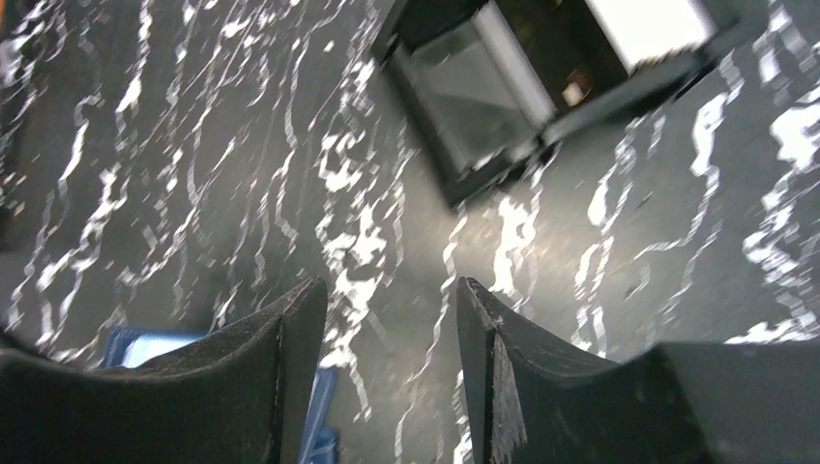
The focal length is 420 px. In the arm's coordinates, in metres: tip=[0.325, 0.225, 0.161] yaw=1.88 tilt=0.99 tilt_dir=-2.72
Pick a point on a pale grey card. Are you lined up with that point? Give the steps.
Pale grey card: pixel (464, 93)
Going straight down, the gripper lands at: (430, 283)
Gap right in the picture: about 0.027 m
Gap up in the picture: about 0.127 m
Picture right, in the arm's axes = (cos(yaw), sin(yaw)) = (cos(1.88), sin(1.88)) = (-0.304, 0.953)
Picture up, in the arm's axes = (-sin(yaw), cos(yaw)) = (-0.953, -0.304)
Move = gap right * picture right + gap up * picture up = 0.027 * (-0.304, 0.953) + 0.127 * (-0.953, -0.304) = (-0.129, -0.013) m
New position = tip + move = (0.325, 0.225) + (-0.129, -0.013) = (0.196, 0.212) m
Distance to move = sqrt((-0.129)^2 + (-0.013)^2) = 0.130 m
Lined up (within 0.02 m)? 0.130 >= 0.02, so no
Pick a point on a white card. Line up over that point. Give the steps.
White card: pixel (653, 25)
Going straight down, the gripper lands at: (430, 283)
Gap right in the picture: about 0.130 m
Gap up in the picture: about 0.139 m
Picture right, in the arm's axes = (cos(yaw), sin(yaw)) = (cos(1.88), sin(1.88)) = (-0.304, 0.953)
Picture up, in the arm's axes = (-sin(yaw), cos(yaw)) = (-0.953, -0.304)
Move = gap right * picture right + gap up * picture up = 0.130 * (-0.304, 0.953) + 0.139 * (-0.953, -0.304) = (-0.172, 0.082) m
New position = tip + move = (0.325, 0.225) + (-0.172, 0.082) = (0.153, 0.307) m
Distance to move = sqrt((-0.172)^2 + 0.082^2) = 0.191 m
Lined up to begin with (within 0.02 m)? 0.191 >= 0.02, so no
